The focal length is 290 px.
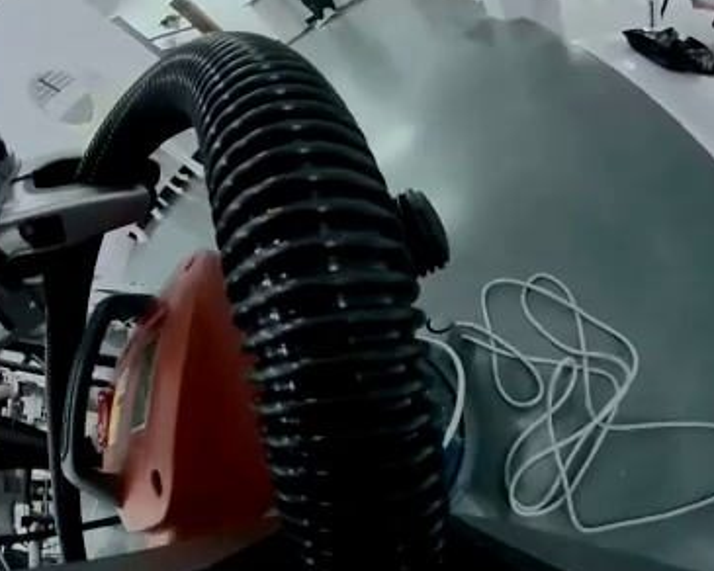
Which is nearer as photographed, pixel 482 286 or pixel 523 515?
pixel 523 515

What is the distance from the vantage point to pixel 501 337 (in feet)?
1.510

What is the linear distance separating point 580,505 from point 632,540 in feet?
0.326

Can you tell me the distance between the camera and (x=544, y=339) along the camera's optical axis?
0.418 m

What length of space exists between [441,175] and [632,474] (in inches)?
28.74

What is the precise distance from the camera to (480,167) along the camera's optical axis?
2.219 feet

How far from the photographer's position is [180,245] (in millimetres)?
1751

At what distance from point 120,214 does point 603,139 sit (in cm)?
81.8

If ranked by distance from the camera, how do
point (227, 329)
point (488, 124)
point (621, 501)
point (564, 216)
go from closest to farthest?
point (227, 329)
point (621, 501)
point (564, 216)
point (488, 124)

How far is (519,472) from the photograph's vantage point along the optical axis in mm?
338

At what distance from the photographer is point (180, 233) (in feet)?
6.104

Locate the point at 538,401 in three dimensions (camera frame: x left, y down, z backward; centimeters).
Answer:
(-28.1, 16.7, -38.1)

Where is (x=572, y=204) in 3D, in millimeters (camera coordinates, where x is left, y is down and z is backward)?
(-405, -178, -504)

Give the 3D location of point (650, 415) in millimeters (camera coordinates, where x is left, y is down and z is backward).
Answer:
(-417, 156, -277)

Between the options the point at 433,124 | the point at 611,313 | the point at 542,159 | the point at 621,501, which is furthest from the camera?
the point at 433,124

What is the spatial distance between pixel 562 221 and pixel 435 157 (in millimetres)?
395

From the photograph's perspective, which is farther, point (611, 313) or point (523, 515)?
point (611, 313)

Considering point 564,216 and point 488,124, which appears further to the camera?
point 488,124

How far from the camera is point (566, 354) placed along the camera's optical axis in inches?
15.28

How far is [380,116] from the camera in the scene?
1069 mm

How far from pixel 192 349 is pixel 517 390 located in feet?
1.484

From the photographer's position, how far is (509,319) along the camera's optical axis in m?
0.467

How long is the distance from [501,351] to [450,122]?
0.696 meters
